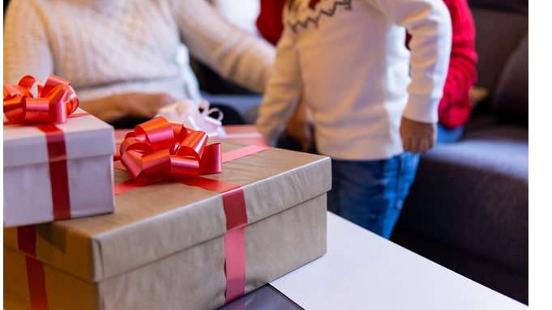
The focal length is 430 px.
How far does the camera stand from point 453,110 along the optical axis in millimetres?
1144

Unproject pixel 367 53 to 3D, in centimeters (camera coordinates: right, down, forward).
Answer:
(17, -19, 80)

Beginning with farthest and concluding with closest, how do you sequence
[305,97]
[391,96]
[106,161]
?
1. [305,97]
2. [391,96]
3. [106,161]

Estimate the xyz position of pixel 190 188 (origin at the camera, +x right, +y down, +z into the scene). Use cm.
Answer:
(-8, 3, 43)

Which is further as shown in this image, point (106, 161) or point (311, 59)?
point (311, 59)

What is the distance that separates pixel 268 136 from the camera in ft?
3.33

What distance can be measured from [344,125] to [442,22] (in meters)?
0.27

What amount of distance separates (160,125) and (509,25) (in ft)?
4.21

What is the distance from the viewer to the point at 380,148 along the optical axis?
2.75ft

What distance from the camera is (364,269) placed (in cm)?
52

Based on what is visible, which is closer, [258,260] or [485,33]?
[258,260]

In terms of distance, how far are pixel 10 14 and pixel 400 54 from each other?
92 centimetres

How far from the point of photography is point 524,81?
4.06 feet

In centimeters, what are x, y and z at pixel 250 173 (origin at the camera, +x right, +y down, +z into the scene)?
(-3, 2, 47)

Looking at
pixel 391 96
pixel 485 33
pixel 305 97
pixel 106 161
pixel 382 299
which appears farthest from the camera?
pixel 485 33

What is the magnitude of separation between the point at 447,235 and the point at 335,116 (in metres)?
0.42

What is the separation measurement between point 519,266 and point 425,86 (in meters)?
0.47

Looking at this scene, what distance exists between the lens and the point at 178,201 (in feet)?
1.29

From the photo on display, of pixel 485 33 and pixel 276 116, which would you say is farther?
pixel 485 33

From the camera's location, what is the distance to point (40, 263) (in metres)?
0.39

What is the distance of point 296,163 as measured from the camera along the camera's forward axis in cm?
49

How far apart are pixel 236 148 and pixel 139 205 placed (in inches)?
7.8

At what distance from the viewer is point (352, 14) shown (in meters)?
0.79
